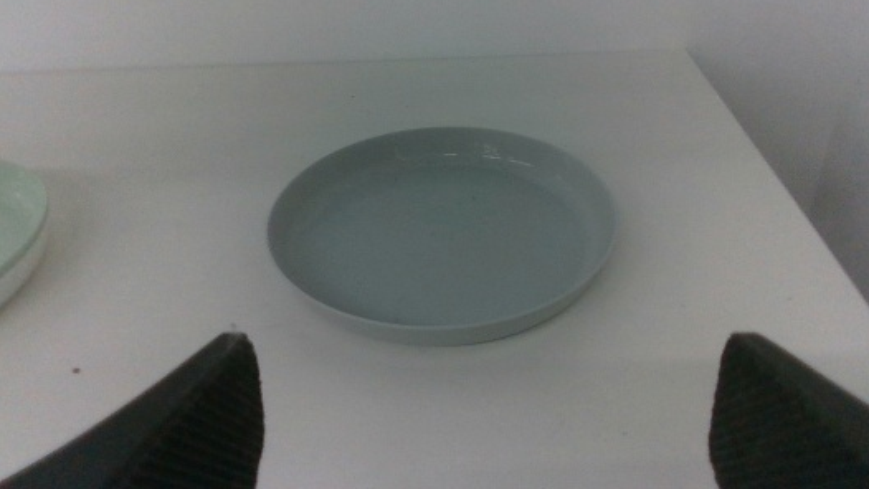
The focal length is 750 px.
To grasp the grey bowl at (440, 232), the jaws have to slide left.
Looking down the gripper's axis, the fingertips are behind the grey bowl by 27.3cm.
